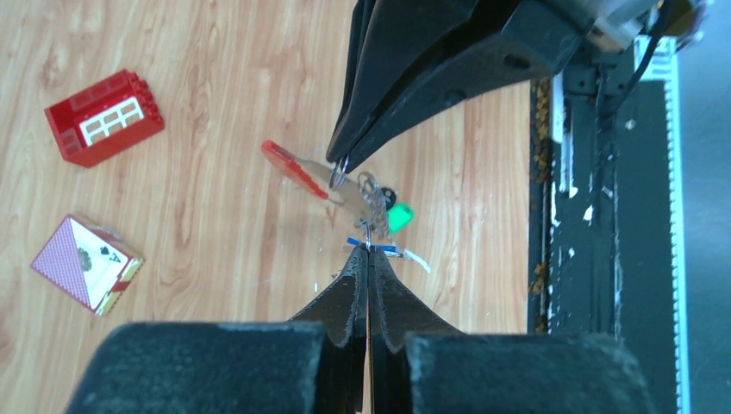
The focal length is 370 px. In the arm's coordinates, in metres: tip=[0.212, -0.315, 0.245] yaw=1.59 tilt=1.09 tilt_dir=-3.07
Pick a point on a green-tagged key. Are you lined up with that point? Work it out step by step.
Green-tagged key: at (399, 213)
Going straight down, the gripper lands at: (391, 272)
Offset right in the picture ~ 0.008 m
Offset up in the picture ~ 0.058 m
Picture right, in the arm's axes = (cos(yaw), sin(yaw)) = (cos(1.59), sin(1.59)) = (-0.019, 1.000)
Picture up, in the arm's axes = (-sin(yaw), cos(yaw)) = (-1.000, -0.019)
Move = offset right * picture right + offset up * picture up = 0.008 * (-0.019, 1.000) + 0.058 * (-1.000, -0.019) = (-0.058, 0.007) m
New position = tip + move = (0.212, -0.315) + (-0.058, 0.007) = (0.154, -0.308) m
Length of the move = sqrt((-0.058)**2 + 0.007**2) = 0.058 m
Lined up (within 0.02 m)? 0.058 >= 0.02, so no
